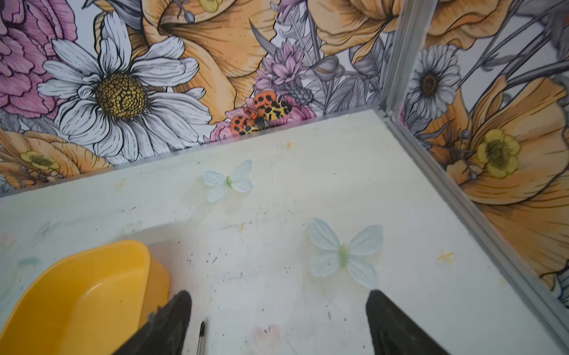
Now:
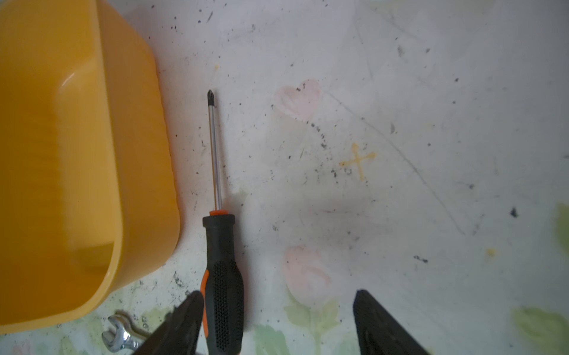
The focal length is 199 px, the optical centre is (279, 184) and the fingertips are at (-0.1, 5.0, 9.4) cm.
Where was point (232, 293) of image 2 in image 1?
out of view
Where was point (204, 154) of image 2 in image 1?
out of view
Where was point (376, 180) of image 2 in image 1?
out of view
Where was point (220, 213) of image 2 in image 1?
out of view
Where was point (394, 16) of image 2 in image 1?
[325, 290]
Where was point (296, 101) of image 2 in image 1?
[263, 342]
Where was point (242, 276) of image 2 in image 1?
out of view
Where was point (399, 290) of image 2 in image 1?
out of view
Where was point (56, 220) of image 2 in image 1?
out of view
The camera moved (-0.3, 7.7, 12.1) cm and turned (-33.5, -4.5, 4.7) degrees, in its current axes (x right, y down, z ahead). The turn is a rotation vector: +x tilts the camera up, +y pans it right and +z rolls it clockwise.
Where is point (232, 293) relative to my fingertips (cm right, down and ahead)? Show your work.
Same point in image 1: out of view, so can't triangulate
Depth by eye ≈ 13.9 cm
Right of the camera ≈ -3.3 cm
Down from the camera ≈ 7.1 cm
From the fingertips = (right, down, depth) - fingertips = (-3.3, 7.1, 13.9) - (-0.1, 5.0, 9.4) = (-3.2, 2.1, 4.5) cm
Would the fingertips close on that exact spot? no
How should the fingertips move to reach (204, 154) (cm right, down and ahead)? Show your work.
Same point in image 1: out of view, so can't triangulate
Depth by eye ≈ 17.7 cm
Right of the camera ≈ -6.7 cm
Down from the camera ≈ -2.5 cm
From the fingertips = (right, down, depth) - fingertips = (-6.7, -2.5, 17.7) - (-0.1, 5.0, 9.4) = (-6.6, -7.5, 8.3) cm
Would the fingertips close on that exact spot? no
